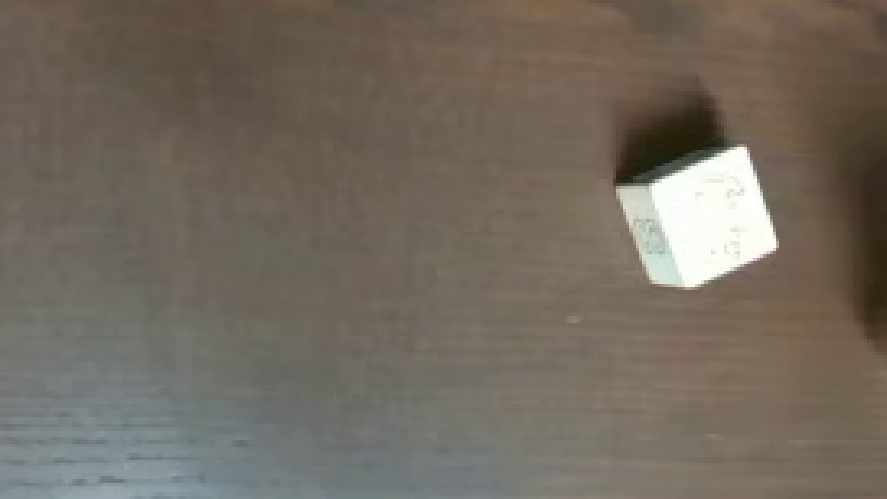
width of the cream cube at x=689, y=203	3.5 cm.
